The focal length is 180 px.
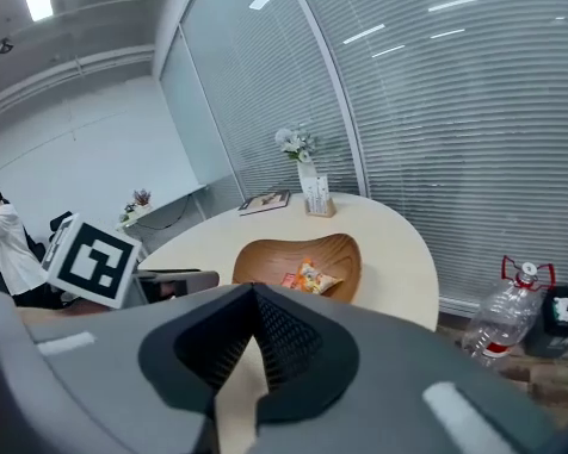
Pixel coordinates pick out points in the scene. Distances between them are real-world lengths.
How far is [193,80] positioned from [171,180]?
133.6cm

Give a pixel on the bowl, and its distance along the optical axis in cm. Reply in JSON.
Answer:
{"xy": [273, 250], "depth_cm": 41.0}

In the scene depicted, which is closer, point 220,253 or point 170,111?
point 220,253

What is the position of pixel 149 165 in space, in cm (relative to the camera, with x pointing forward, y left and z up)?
(183.1, 171.1, 74.9)

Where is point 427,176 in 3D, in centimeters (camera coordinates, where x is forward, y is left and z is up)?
(59.1, -55.5, 16.8)

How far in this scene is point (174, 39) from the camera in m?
0.956

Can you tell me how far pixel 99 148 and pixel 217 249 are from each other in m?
2.382

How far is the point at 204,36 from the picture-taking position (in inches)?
30.63

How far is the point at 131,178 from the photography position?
173.2 centimetres

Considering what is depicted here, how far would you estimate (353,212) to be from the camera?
1.896 ft

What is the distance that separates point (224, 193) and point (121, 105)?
190.8cm

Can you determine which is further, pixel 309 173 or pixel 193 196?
pixel 193 196

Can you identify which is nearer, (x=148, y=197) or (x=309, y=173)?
(x=309, y=173)

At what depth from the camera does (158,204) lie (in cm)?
180.7

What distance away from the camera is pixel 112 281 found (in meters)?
0.112

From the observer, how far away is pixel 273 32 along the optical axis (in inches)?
22.51

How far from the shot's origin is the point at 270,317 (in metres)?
0.092

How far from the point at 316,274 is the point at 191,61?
181.8 cm

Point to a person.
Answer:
[6, 241]
